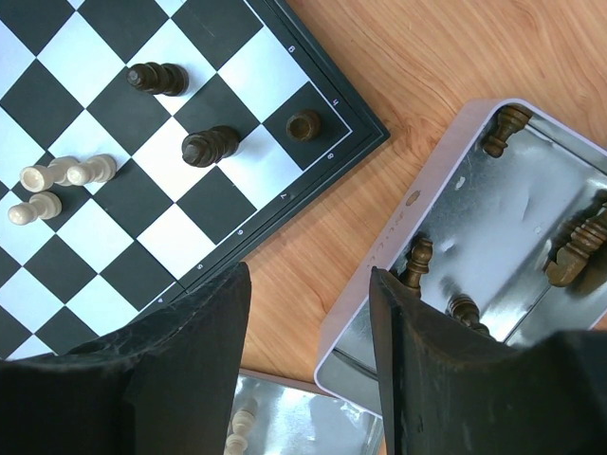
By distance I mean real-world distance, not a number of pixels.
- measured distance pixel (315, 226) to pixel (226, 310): 155 mm.
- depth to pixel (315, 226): 263 mm.
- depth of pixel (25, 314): 280 mm.
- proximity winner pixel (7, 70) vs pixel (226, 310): Pixel (226, 310).
